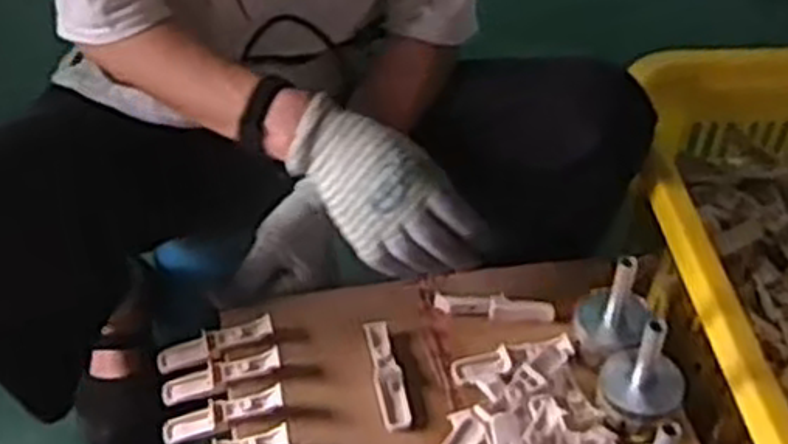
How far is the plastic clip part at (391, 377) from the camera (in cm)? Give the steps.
Edge pixels: (375, 321), (401, 432)
Real span ≈ 9.3 cm
Apparent span = √((401 - 375)² + (432 - 321)²) = 114 px
Focal length ≈ 1050 px
Distance from the camera = focal length · real span / apparent span = 1050 · 9.3 / 114 = 85.7 cm
